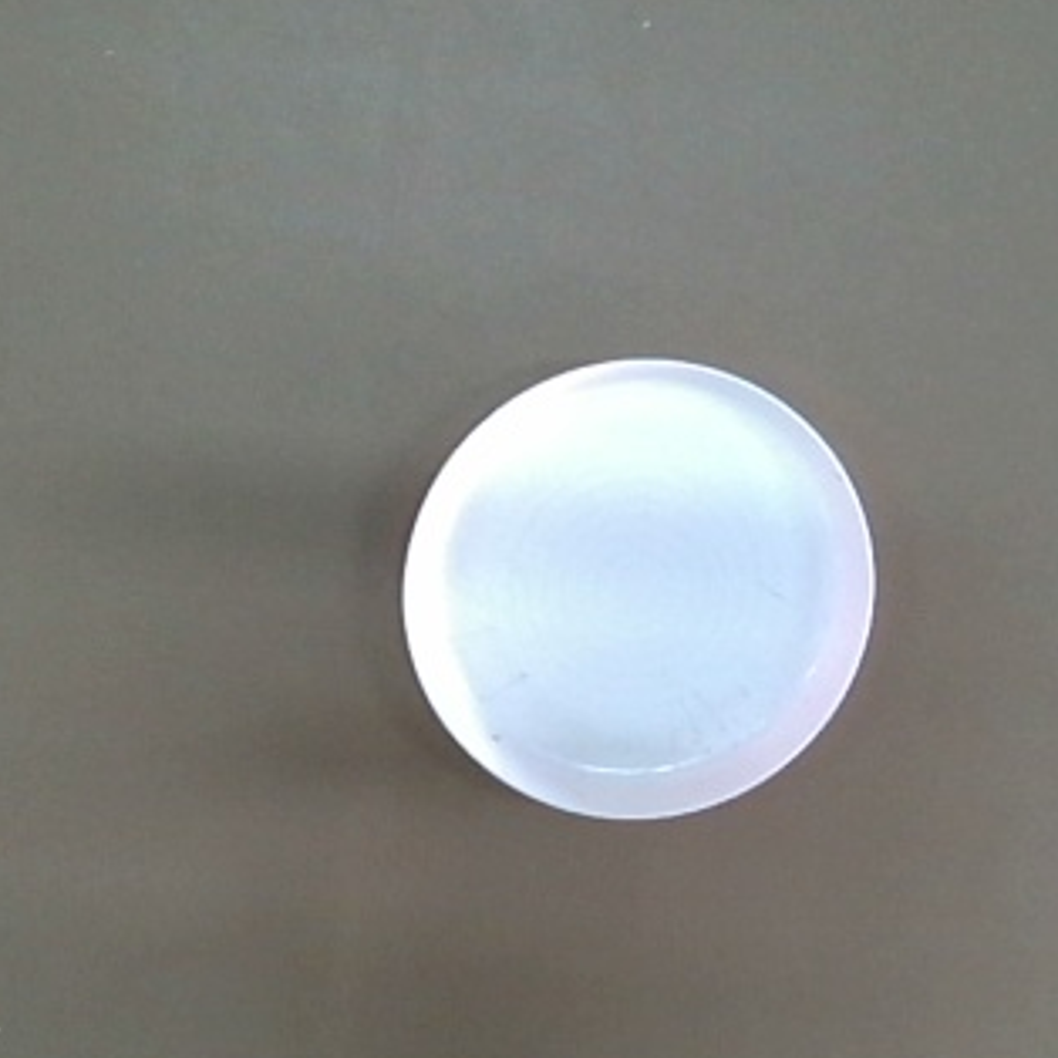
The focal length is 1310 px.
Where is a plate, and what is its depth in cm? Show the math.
Pixel: (638, 574)
Endpoints: (472, 755), (803, 424)
Apparent size = √((803 − 472)² + (755 − 424)²) = 468 px
Real size ≈ 18.3 cm
Distance = focal length × real size ÷ apparent size = 1310 × 18.3 ÷ 468 = 51.2 cm
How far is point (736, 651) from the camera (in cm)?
52.8
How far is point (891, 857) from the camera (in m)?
0.563
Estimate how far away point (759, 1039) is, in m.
0.588
